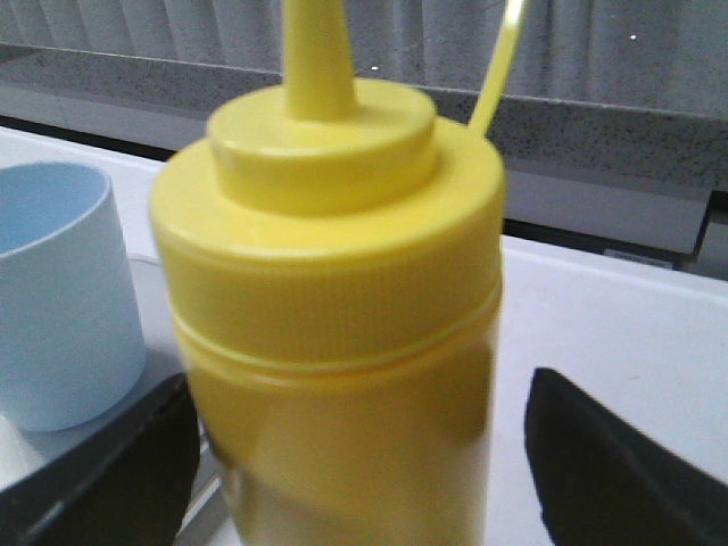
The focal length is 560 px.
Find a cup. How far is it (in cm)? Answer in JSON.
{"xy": [72, 341], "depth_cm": 19.1}
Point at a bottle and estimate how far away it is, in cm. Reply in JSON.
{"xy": [327, 230], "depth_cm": 7.9}
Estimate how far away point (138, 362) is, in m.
0.226
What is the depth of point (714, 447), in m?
0.233
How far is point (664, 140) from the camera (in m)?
0.297
